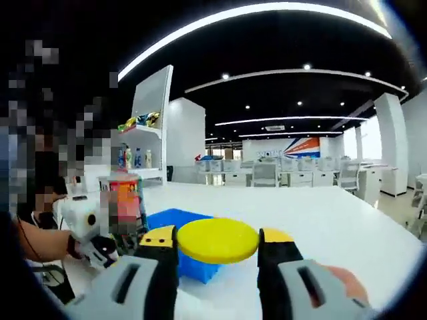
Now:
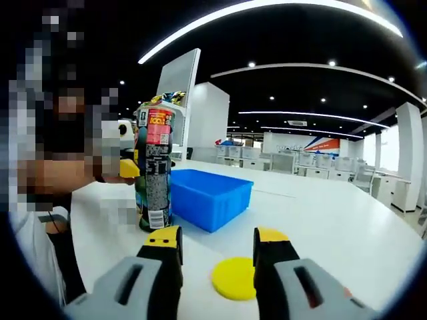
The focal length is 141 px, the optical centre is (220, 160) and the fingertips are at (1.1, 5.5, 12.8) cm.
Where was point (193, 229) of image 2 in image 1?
[186, 280]
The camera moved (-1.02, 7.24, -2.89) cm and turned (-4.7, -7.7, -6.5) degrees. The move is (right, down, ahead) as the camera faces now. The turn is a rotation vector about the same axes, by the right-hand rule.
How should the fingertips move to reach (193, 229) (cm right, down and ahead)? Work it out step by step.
In image 1: (186, 280)
Lens distortion: too large to triangulate
Estimated depth ~ 23.8 cm
Right of the camera ~ -5.0 cm
Down from the camera ~ 12.8 cm
From the fingertips = (right, down, depth) - fingertips = (-5.0, 12.8, 23.8) - (1.1, 5.5, 12.8) = (-6.1, 7.3, 11.0) cm
Between the fingers? no
